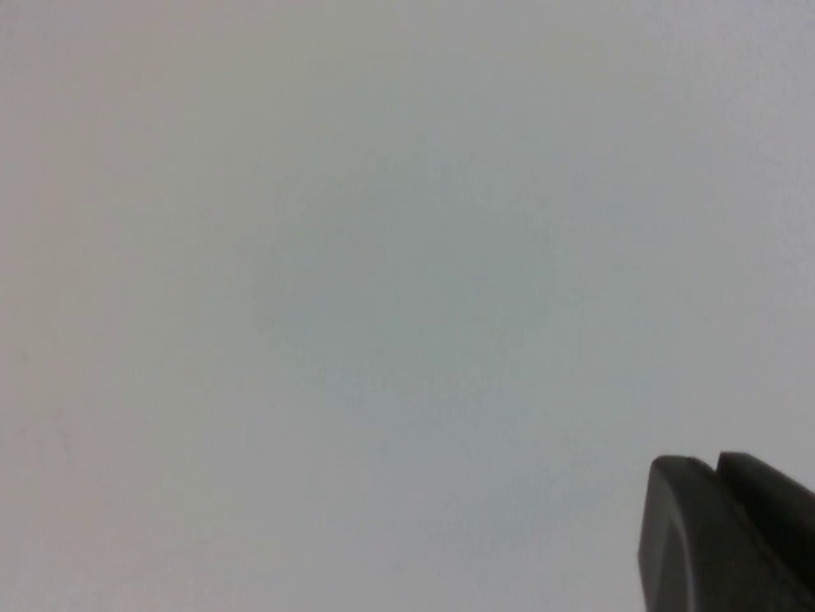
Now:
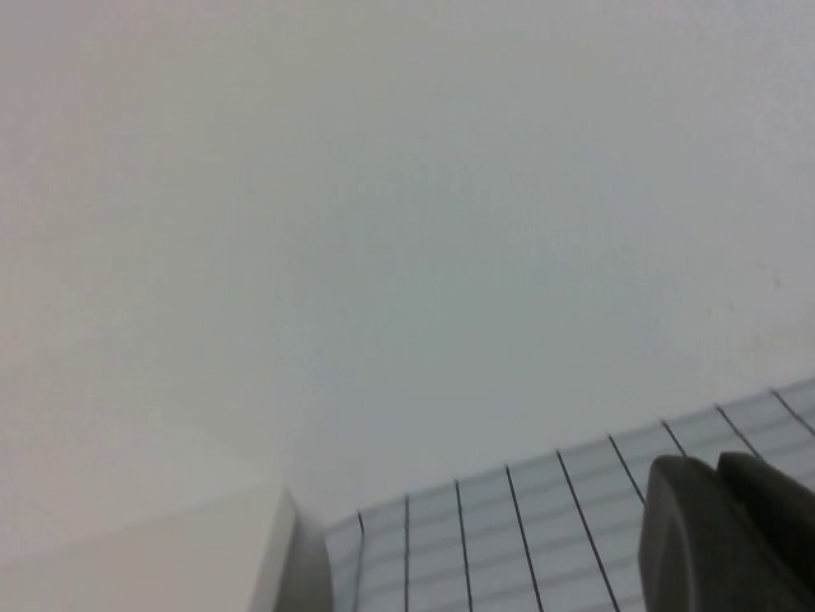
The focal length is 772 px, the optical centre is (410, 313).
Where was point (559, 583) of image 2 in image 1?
out of view
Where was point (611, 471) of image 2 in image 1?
out of view
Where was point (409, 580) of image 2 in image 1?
out of view
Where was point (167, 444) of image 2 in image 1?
out of view
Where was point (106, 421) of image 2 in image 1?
out of view
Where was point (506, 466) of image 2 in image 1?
out of view
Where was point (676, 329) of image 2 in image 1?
hidden
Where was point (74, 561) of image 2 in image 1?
out of view
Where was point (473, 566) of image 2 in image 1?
out of view
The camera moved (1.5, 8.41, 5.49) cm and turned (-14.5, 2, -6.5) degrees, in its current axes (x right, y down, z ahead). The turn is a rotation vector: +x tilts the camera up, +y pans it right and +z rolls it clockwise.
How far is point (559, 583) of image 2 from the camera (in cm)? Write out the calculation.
Match in image 1: out of view, so can't triangulate
Depth: about 60.3 cm
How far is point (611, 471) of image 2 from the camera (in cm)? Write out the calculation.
Match in image 1: out of view, so can't triangulate
Depth: about 72.4 cm
